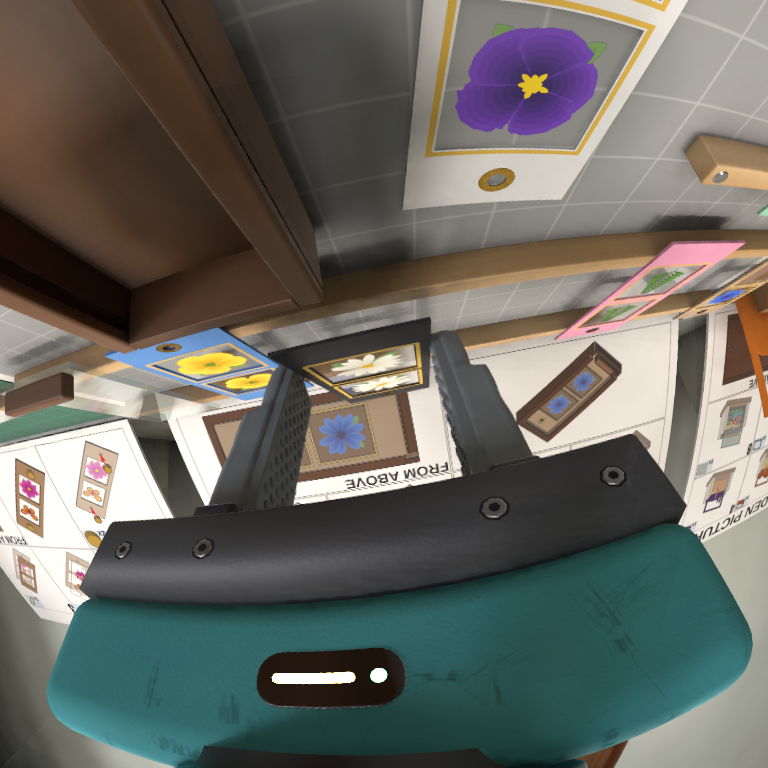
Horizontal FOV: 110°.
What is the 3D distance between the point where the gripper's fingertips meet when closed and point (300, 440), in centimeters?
3.9

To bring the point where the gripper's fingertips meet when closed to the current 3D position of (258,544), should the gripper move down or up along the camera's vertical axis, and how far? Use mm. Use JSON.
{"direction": "down", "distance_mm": 32}

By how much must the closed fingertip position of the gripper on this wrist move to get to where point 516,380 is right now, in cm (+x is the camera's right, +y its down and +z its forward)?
(10.2, 0.3, 12.4)

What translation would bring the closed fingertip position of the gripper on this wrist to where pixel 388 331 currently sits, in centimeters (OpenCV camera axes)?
(0.8, -1.0, -3.6)

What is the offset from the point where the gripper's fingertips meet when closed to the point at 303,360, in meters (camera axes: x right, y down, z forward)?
(-0.020, -0.002, -0.023)

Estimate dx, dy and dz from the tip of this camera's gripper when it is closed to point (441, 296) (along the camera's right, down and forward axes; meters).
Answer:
(0.032, -0.034, 0.023)

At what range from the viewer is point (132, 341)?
0.099 meters

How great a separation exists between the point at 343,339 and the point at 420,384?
0.117 meters

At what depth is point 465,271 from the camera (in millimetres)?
133

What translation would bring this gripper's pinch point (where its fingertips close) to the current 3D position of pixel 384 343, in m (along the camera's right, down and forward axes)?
(0.006, -0.008, -0.024)

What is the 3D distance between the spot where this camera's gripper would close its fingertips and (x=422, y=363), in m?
0.029

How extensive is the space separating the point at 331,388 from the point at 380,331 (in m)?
0.078

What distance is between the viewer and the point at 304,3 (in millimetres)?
40

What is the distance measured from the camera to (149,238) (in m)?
0.082

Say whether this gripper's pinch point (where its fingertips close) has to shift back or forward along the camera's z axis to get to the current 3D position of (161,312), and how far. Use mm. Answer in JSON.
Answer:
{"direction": "back", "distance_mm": 53}

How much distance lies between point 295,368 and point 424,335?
4.6cm

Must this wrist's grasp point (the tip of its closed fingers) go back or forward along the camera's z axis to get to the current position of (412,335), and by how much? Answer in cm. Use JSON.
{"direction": "back", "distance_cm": 2.7}

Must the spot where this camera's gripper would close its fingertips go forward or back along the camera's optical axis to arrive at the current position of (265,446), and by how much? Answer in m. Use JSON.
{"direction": "back", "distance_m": 0.045}

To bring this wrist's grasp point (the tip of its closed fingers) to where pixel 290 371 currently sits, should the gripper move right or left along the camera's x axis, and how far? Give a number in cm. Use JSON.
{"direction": "left", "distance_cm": 2.8}

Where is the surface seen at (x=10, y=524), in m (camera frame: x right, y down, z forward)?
(-0.477, 0.179, 0.326)
